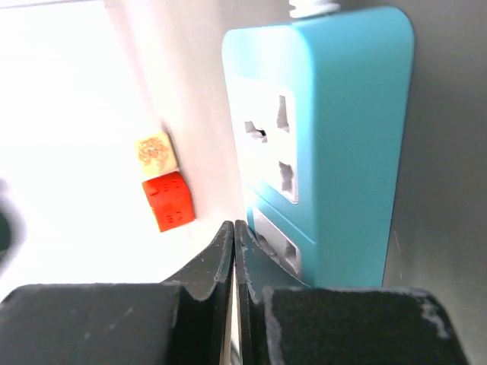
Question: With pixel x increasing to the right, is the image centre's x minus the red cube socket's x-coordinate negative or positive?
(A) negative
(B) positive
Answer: B

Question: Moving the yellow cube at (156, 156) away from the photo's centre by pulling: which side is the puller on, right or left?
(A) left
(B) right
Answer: A

